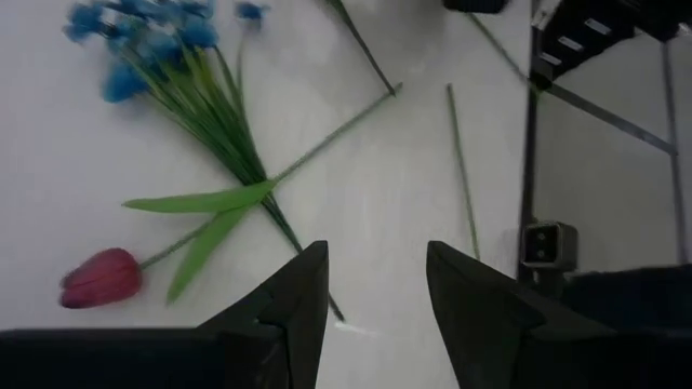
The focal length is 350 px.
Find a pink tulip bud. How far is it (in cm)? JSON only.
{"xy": [103, 278], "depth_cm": 22.0}
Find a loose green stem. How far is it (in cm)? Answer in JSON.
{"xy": [463, 172], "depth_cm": 37.4}
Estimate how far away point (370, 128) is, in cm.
34.7
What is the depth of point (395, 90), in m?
0.368
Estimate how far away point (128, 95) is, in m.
0.265
